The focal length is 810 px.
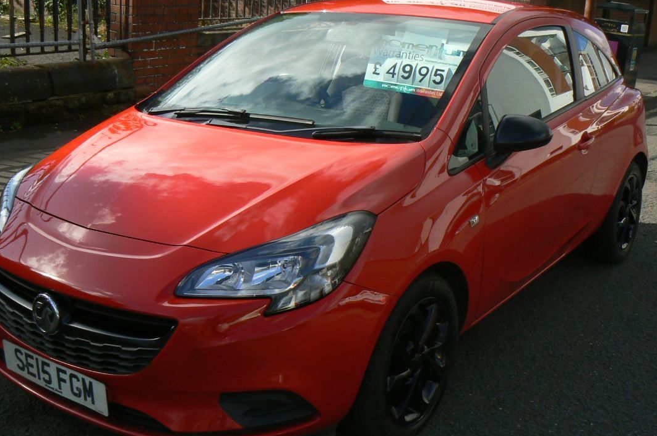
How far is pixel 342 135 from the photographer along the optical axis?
3.32 metres

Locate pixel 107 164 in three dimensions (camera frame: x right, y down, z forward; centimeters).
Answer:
(-88, -21, 318)

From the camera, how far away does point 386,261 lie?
2784 mm

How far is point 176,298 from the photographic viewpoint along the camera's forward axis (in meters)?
2.52

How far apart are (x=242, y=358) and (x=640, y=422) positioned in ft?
6.17

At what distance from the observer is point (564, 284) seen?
16.3ft

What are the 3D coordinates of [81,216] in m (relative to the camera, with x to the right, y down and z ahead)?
(-0.88, 0.00, 2.84)

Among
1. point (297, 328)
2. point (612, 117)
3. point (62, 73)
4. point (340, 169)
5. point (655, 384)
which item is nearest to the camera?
point (297, 328)

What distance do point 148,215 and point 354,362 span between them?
0.87 m

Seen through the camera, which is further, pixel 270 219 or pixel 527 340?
pixel 527 340

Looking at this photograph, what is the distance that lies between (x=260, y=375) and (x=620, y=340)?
2.42m

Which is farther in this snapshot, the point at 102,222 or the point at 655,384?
the point at 655,384

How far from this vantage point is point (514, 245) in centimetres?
368

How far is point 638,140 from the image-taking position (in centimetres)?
521

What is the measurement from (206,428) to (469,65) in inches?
76.2

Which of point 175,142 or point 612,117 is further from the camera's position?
point 612,117

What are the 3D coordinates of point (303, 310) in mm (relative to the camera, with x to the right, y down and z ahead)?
(-80, 295, 2569)

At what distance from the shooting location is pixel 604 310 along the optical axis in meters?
4.62

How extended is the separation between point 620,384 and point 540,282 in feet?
4.23

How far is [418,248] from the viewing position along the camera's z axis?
2.91m

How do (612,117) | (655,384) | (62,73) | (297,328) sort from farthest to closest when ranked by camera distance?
(62,73) → (612,117) → (655,384) → (297,328)

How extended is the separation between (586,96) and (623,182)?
0.78 metres

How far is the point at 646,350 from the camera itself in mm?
4141
